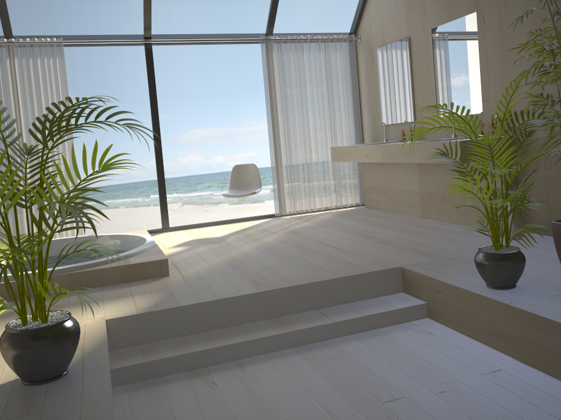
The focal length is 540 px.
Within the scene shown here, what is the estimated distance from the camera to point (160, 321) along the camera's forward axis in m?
3.08

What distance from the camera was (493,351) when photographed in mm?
2768

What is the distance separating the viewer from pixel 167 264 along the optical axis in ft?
12.7

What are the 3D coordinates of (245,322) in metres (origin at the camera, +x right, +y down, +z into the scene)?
(-0.20, 0.66, 3.24)

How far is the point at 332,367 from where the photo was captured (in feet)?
9.04

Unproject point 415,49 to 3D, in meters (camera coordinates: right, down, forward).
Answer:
(1.37, -1.62, 5.37)

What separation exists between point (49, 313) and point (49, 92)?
3.75 meters

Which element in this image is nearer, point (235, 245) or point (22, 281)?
point (22, 281)

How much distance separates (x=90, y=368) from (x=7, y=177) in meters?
0.87

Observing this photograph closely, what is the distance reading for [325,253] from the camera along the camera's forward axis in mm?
4163

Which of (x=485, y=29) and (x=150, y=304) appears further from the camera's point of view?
(x=485, y=29)

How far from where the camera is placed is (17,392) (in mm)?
2157

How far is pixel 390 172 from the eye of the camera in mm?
5898

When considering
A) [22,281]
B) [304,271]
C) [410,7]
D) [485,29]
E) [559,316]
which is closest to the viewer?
[22,281]

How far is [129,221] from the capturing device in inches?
625

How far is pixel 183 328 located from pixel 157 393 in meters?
0.52

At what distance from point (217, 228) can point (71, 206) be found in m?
3.99

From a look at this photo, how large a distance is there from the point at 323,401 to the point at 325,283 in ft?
3.43

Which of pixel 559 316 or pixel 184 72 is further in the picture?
pixel 184 72

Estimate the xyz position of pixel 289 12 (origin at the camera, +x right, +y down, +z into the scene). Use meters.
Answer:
(0.27, -5.97, 16.03)

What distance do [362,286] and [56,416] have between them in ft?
6.63

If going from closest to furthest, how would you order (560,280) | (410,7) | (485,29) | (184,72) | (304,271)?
(560,280), (304,271), (485,29), (410,7), (184,72)

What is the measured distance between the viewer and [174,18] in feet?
51.4
